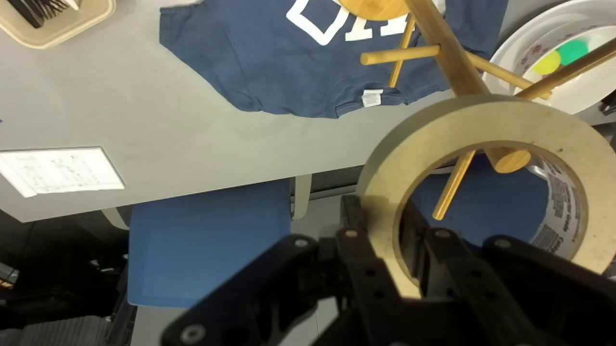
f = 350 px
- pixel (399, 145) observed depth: 14.5 centimetres
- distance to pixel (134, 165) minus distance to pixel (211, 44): 19.7 centimetres
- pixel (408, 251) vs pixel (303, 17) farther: pixel (303, 17)
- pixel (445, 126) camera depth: 14.1 centimetres
